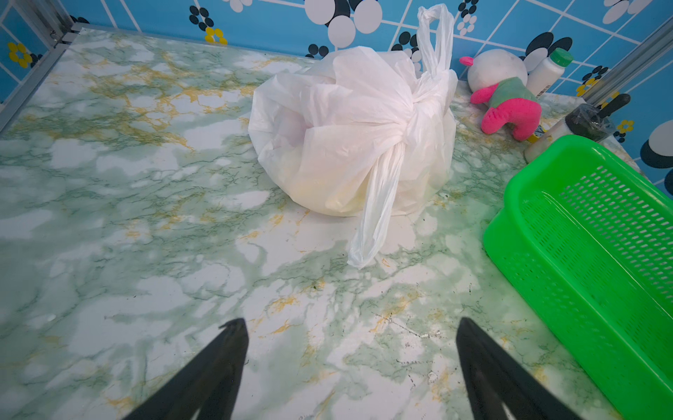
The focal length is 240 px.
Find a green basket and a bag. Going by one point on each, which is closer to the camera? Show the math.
Green basket: at (578, 238), depth ≈ 38.3 cm
Bag: at (351, 127), depth ≈ 23.2 cm
Compare the depths: 23.2 < 38.3
Closer to the camera: bag
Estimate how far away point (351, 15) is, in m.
0.441
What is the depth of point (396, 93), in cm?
23.3
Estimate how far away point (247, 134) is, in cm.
34.4
